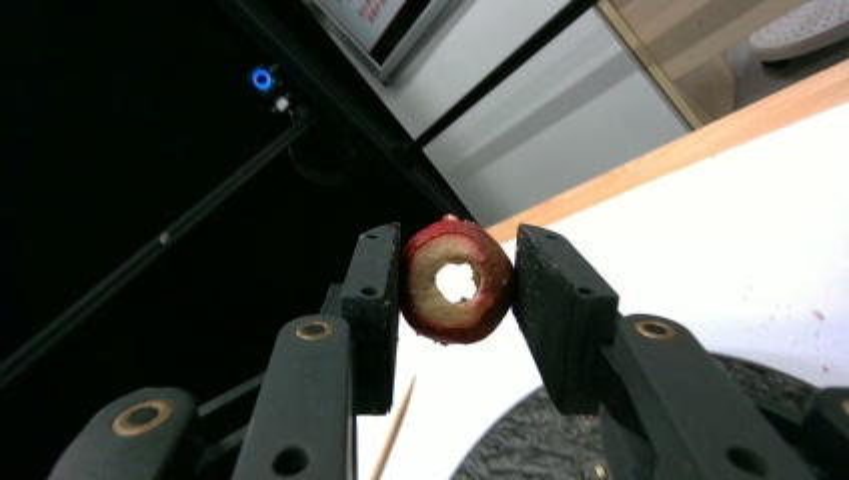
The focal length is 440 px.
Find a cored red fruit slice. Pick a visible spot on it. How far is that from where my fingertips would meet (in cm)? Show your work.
Where the fingertips would meet: at (457, 264), depth ≈ 11.2 cm
Cored red fruit slice: at (451, 243), depth ≈ 10.4 cm
Ahead = object depth - fingertip depth = 10.4 - 11.2 = -0.8 cm
Right of the fingertips ≈ -0.2 cm
Down from the fingertips ≈ -0.6 cm
Total distance = √(ahead² + right² + down²) = √((-0.8)² + (-0.2)² + (-0.6)²) = 1.0 cm
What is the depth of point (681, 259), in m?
0.268
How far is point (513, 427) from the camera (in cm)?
24.1
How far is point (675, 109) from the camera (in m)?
1.241
